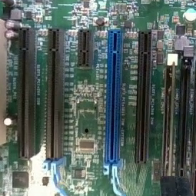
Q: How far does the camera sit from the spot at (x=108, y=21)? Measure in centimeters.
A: 21.2cm.
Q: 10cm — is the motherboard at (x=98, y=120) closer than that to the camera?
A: No.
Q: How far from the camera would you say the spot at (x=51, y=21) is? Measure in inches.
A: 8.6in.
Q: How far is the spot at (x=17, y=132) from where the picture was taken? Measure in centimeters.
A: 21.8cm.
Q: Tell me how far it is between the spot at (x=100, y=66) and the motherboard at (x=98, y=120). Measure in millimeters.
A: 38mm.
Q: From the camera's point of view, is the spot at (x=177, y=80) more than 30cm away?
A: No.
